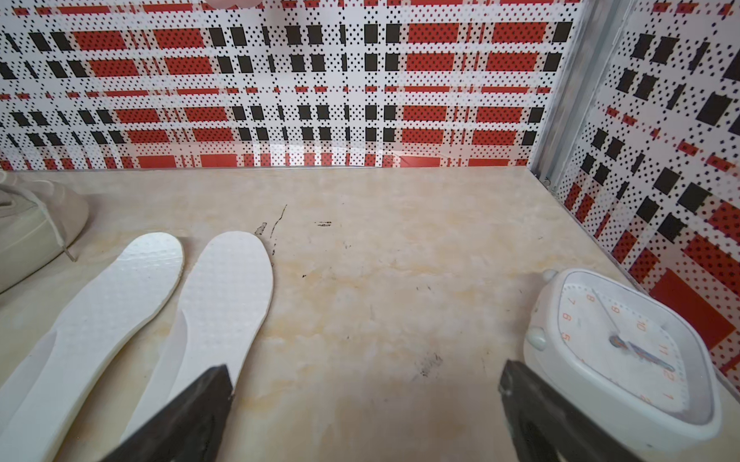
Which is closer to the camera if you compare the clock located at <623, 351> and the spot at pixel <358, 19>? Closer: the clock located at <623, 351>
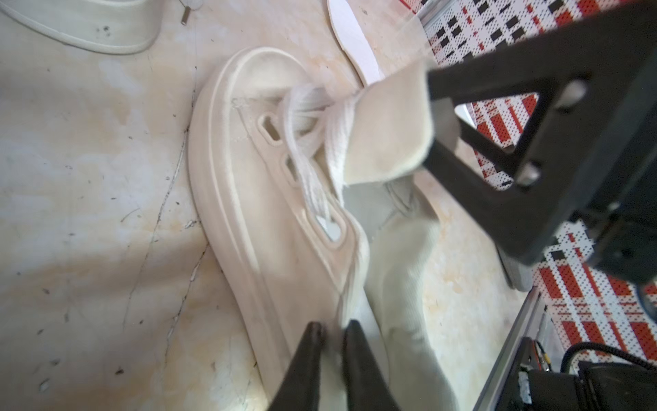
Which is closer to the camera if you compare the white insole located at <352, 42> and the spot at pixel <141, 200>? Closer: the spot at pixel <141, 200>
